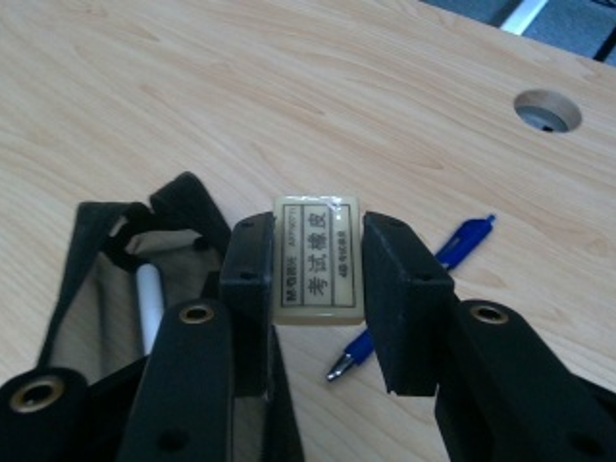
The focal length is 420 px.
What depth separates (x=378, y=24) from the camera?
0.396m

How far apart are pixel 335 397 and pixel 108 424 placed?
0.169m

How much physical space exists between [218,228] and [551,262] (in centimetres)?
20.3

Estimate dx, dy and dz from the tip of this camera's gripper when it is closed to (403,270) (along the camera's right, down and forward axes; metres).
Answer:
(0.017, 0.001, -0.035)

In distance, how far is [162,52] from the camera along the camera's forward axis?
36.3cm

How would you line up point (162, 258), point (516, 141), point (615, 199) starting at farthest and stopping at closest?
point (516, 141) → point (615, 199) → point (162, 258)

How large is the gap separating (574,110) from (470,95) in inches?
3.15

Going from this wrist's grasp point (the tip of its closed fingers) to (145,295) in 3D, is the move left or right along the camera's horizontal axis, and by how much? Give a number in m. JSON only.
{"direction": "left", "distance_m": 0.093}

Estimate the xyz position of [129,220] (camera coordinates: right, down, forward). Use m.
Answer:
(-0.098, -0.006, 0.223)

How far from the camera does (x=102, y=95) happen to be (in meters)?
0.331

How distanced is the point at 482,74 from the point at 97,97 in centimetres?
32.0

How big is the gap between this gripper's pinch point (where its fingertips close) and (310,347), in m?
0.129

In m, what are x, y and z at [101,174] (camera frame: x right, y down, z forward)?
(-0.147, -0.040, 0.287)

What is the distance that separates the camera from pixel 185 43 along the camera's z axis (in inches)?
14.67

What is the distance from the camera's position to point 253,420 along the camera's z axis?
201mm

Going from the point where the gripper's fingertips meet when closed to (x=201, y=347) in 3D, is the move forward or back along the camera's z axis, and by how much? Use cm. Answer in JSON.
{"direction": "back", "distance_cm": 5.0}

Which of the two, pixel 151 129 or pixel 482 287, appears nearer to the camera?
pixel 482 287

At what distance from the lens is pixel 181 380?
0.056 meters

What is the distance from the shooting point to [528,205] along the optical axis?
0.943 ft

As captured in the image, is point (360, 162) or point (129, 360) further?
point (360, 162)

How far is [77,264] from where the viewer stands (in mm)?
174

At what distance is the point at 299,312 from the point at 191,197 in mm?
123

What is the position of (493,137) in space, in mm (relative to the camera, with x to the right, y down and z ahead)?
(137, -69, 320)

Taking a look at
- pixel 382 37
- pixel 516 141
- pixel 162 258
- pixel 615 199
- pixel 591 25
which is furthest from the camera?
pixel 591 25

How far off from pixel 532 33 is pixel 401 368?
1.639 meters

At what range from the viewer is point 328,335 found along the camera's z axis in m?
0.232
